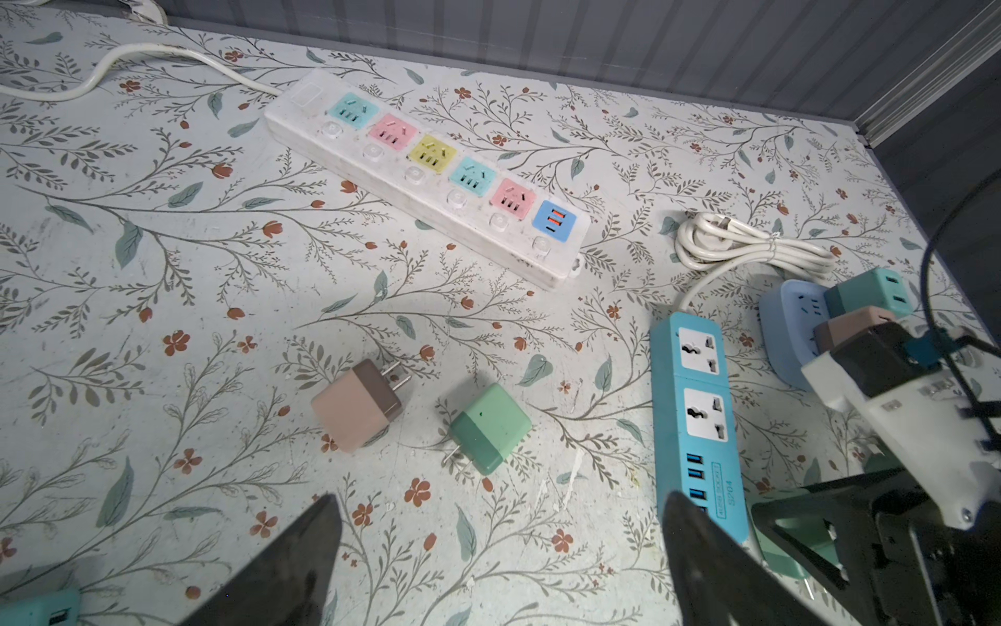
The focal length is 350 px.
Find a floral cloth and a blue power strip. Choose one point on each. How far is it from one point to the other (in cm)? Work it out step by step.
Floral cloth: at (206, 272), depth ≈ 27.2 cm
Blue power strip: at (696, 461), depth ≈ 25.4 cm
Offset in the image plane ≈ 39.2 cm
Depth offset = 27.2 − 25.4 = 1.8 cm
Total distance = √(offset in the image plane² + depth offset²) = √(39.2² + 1.8²) = 39.2 cm
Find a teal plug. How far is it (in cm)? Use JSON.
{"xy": [874, 288], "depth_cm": 30.3}
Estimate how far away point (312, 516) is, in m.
0.083
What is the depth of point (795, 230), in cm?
42.3
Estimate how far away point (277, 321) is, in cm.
26.7
